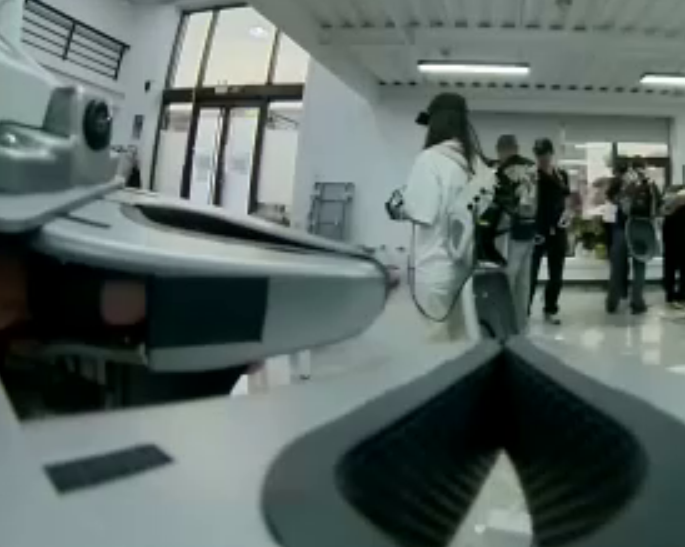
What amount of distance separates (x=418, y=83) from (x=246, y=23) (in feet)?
11.982

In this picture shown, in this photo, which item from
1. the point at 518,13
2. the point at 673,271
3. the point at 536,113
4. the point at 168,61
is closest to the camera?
the point at 518,13

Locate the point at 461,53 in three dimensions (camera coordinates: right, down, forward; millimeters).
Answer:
(1171, -2402, 3558)

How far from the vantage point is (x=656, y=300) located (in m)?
3.325

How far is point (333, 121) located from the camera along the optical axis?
17.669 ft

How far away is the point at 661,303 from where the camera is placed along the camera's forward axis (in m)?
3.220

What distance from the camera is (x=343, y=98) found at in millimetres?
5266

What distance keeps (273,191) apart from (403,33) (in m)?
3.584

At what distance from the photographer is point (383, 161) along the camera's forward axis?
17.042ft

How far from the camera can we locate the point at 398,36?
327.2cm

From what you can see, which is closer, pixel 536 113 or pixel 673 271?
pixel 673 271

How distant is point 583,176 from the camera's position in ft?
13.986

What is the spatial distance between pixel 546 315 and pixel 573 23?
2877 millimetres

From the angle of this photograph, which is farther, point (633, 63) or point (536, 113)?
point (536, 113)

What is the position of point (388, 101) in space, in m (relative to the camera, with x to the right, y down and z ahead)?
(0.530, -2.378, 4.995)

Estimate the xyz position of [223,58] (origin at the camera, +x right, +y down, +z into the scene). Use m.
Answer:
(-2.387, -3.609, 6.434)

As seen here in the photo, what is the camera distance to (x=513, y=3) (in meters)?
2.380

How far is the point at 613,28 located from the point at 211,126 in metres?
6.471

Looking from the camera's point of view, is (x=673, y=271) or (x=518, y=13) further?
(x=673, y=271)

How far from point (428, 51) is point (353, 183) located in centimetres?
224.1

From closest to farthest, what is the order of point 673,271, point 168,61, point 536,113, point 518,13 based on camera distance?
point 518,13 < point 673,271 < point 536,113 < point 168,61

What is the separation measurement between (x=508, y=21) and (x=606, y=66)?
1559mm

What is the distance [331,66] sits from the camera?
13.302ft
